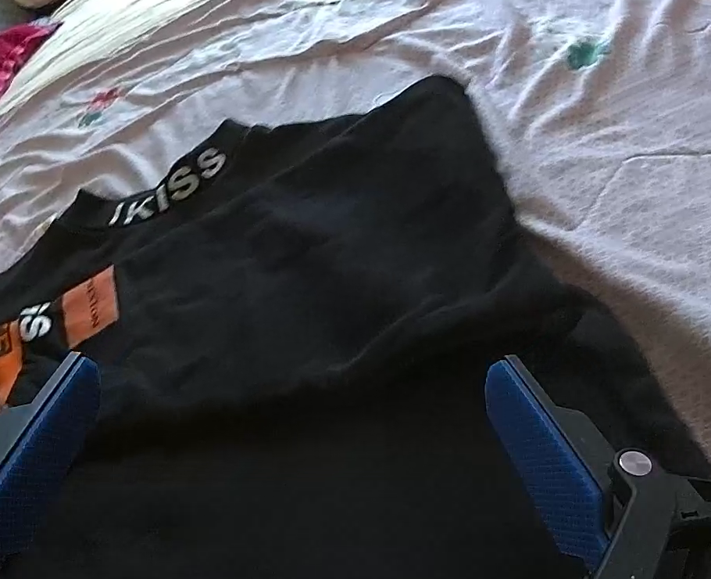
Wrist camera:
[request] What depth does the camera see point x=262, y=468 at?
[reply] 6.7 in.
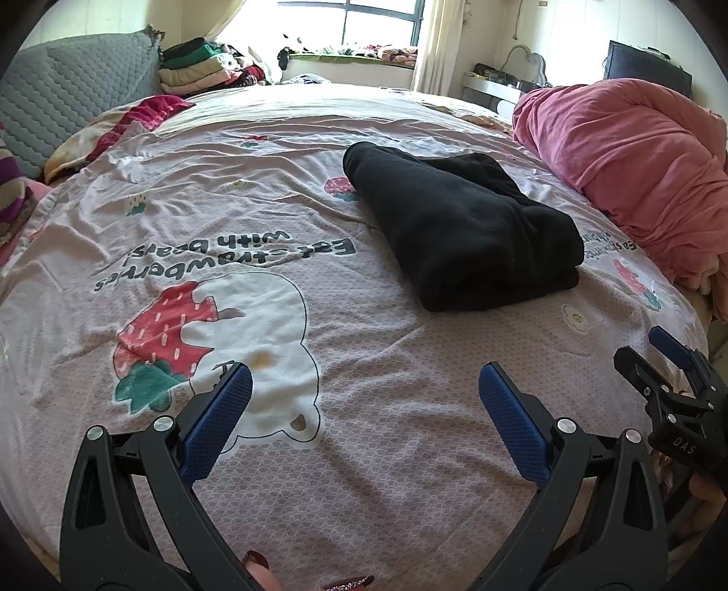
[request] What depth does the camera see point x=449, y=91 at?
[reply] 93.2 in.
